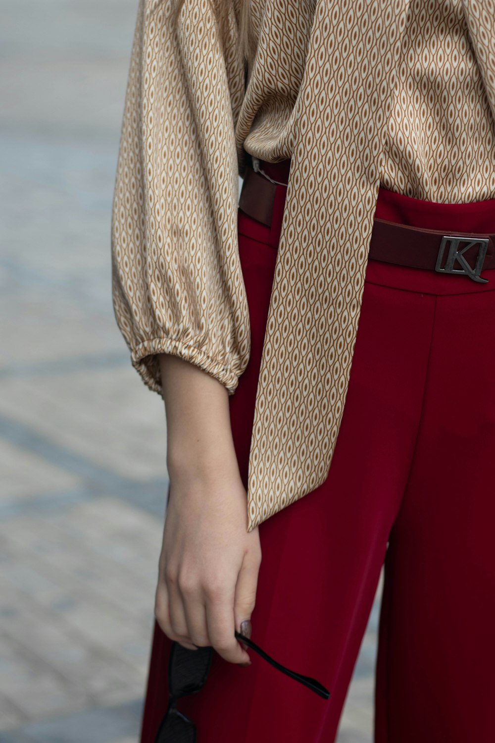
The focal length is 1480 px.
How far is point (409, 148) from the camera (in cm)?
125.7
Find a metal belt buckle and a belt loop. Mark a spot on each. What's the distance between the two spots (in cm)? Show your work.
Metal belt buckle: pixel (460, 258), depth ≈ 125.7 cm
Belt loop: pixel (277, 215), depth ≈ 131.2 cm
Gap across the image ≈ 15.9 cm
Depth gap = 131.2 − 125.7 = 5.5 cm
Straight-line distance = √(gap across the image² + depth gap²) = √(15.9² + 5.5²) = 16.8 cm
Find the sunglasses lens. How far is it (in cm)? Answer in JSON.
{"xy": [188, 668], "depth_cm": 134.9}
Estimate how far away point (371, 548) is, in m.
1.31
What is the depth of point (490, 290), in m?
1.28
